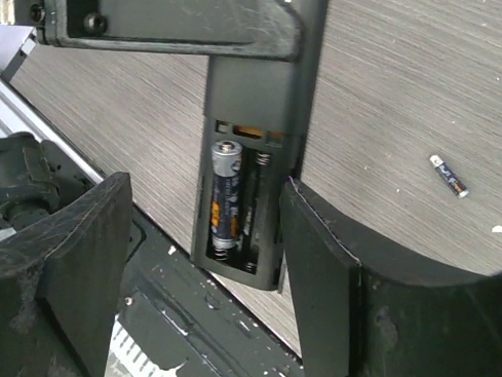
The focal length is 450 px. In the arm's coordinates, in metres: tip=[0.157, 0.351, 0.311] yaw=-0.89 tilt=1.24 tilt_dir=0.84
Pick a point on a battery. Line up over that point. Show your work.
Battery: pixel (457, 187)
Where the gripper would land: (217, 193)
Gap right in the image ≈ 0.099 m
Gap up in the image ≈ 0.049 m
Image right, in the arm's axes = (cos(yaw), sin(yaw)) = (cos(-0.89), sin(-0.89)) = (0.629, -0.777)
Image up, in the arm's axes = (-sin(yaw), cos(yaw)) = (0.777, 0.629)
Move = gap right · image right + gap up · image up = 0.099 · (0.629, -0.777) + 0.049 · (0.777, 0.629) = (0.100, -0.046) m
New position = tip + move = (0.157, 0.351) + (0.100, -0.046) = (0.257, 0.305) m
Length of the move = √(0.100² + (-0.046)²) = 0.110 m
Lined up already (within 0.02 m)? 0.110 ≥ 0.02, so no
